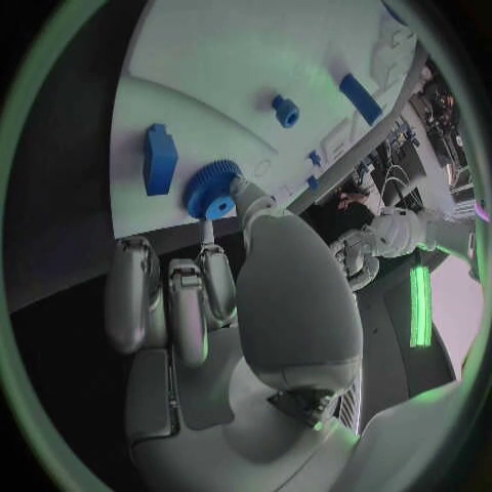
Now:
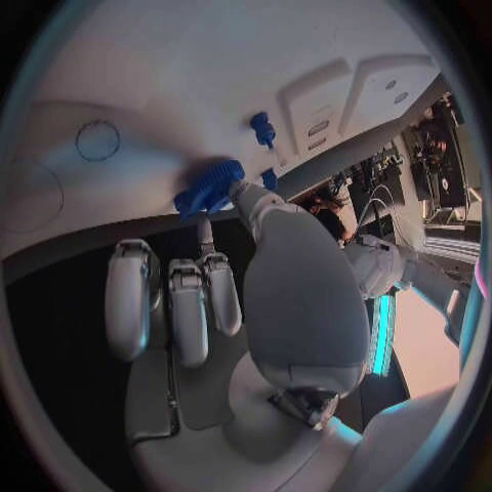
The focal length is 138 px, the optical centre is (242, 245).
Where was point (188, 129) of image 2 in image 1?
[287, 163]
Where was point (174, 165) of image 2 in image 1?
[275, 180]
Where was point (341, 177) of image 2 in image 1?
[363, 166]
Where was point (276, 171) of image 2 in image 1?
[315, 176]
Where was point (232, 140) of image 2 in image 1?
[300, 165]
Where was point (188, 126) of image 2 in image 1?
[288, 162]
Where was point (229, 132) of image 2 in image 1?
[300, 162]
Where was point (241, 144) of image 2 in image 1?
[303, 165]
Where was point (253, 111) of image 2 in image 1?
[310, 150]
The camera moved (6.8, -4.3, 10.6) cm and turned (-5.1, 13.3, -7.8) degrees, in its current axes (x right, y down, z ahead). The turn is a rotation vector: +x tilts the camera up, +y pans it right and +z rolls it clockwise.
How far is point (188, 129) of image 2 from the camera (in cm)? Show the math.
Match in image 1: (287, 163)
Lens distortion: too large to triangulate
Estimated depth ≈ 6.8 cm
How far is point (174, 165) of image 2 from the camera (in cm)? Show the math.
Match in image 1: (275, 180)
Lens distortion: too large to triangulate
Estimated depth ≈ 9.1 cm
